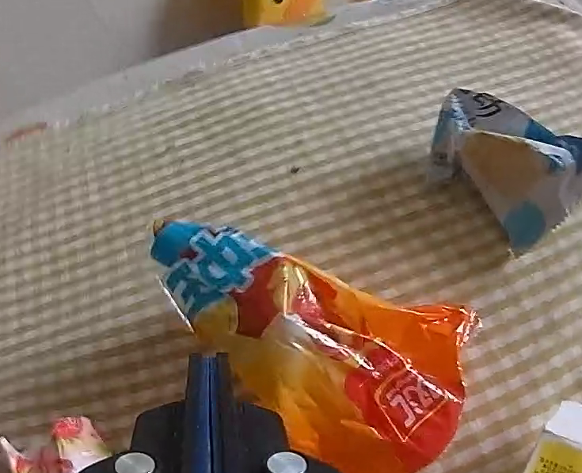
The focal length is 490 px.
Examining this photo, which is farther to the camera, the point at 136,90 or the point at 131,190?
the point at 136,90

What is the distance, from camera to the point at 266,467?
77 millimetres

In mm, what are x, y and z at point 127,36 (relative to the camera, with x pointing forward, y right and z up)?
(616, -220, 283)

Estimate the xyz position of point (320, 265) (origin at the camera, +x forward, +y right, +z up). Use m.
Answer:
(0.234, 0.014, -0.014)

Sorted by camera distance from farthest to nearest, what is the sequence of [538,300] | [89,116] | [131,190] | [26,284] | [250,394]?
[89,116] > [131,190] > [26,284] > [538,300] > [250,394]

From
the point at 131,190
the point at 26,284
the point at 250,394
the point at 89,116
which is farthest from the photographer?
the point at 89,116

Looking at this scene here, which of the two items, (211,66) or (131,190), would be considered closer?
(131,190)

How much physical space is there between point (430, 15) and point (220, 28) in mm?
474

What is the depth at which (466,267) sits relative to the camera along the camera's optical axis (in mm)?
224

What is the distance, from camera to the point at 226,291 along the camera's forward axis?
0.567ft

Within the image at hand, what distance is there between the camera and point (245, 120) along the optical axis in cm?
29.6

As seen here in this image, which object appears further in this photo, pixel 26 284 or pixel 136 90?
pixel 136 90

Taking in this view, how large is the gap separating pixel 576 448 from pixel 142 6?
679 mm

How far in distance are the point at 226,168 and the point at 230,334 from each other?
0.13m

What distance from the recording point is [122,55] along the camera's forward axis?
2.061 feet

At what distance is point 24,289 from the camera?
246 millimetres

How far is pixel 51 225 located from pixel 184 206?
0.09 m

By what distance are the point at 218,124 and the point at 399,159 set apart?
0.11 metres

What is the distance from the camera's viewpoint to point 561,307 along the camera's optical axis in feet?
0.68

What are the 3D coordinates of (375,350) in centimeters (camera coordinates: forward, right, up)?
(16.3, 3.0, -3.9)

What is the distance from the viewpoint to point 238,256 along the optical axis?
177 millimetres

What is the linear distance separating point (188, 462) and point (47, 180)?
268mm

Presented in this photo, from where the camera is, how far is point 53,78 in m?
0.57
